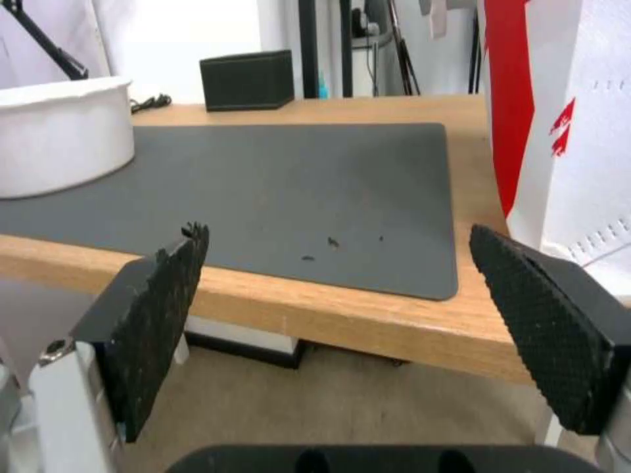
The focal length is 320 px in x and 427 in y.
In this photo, of the point at column 576, row 419 and the point at column 244, row 164, the one closer to the camera is the point at column 576, row 419.
In this photo, of the point at column 126, row 127 and the point at column 430, row 316, the one closer to the camera is the point at column 430, row 316.
In this photo, of the point at column 145, row 363 and the point at column 457, row 125, the one closer to the camera is the point at column 145, row 363.
